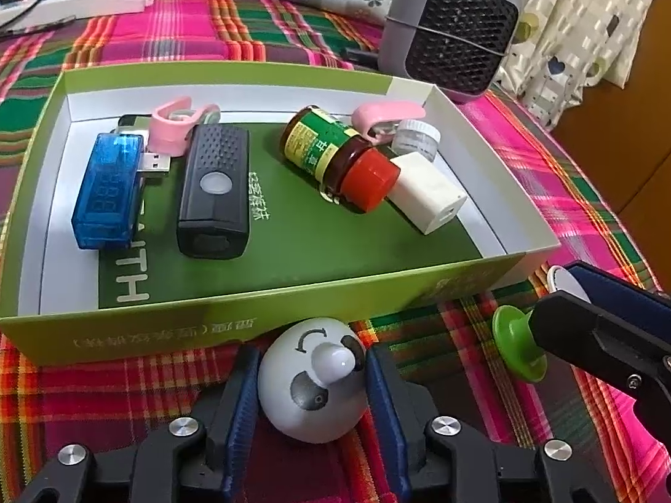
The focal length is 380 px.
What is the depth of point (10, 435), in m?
0.087
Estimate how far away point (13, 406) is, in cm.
9.2
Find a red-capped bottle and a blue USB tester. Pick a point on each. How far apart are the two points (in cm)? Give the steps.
Red-capped bottle: at (339, 158), depth ≈ 16.9 cm
Blue USB tester: at (106, 192), depth ≈ 12.3 cm
Offset in the image plane ≈ 9.1 cm
Depth offset = 16.9 - 12.3 = 4.6 cm
Distance = √(offset in the image plane² + depth offset²) = √(9.1² + 4.6²) = 10.2 cm
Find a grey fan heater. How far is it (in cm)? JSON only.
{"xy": [453, 23], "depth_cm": 24.3}
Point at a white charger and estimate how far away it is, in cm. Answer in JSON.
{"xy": [428, 195], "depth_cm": 18.0}
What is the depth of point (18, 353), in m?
0.103
